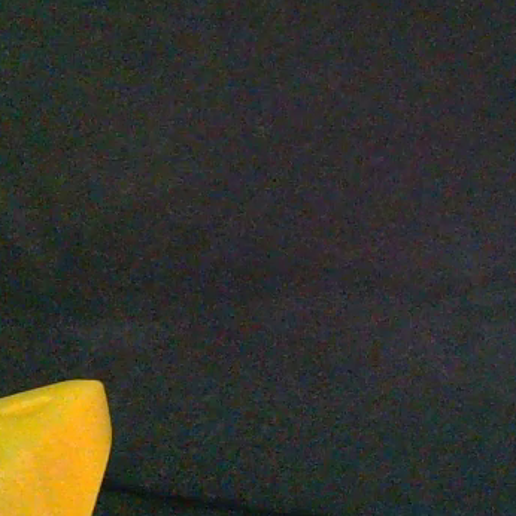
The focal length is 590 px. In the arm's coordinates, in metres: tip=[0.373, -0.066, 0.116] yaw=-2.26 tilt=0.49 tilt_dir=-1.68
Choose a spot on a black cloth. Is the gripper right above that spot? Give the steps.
Black cloth: at (208, 136)
Spot straight below the gripper: (184, 230)
Gap right in the picture ≈ 0.008 m
Gap up in the picture ≈ 0.029 m
Picture right, in the arm's axes = (cos(yaw), sin(yaw)) = (cos(-2.26), sin(-2.26)) = (-0.636, -0.772)
Picture up, in the arm's axes = (-sin(yaw), cos(yaw)) = (0.772, -0.636)
Move = gap right × picture right + gap up × picture up = 0.008 × (-0.636, -0.772) + 0.029 × (0.772, -0.636) = (0.017, -0.025) m
Goal = tip + move = (0.373, -0.066) + (0.017, -0.025) = (0.390, -0.091) m
Distance to move = √(0.017² + (-0.025)²) = 0.030 m
Lined up (within 0.02 m)? 0.030 ≥ 0.02, so no
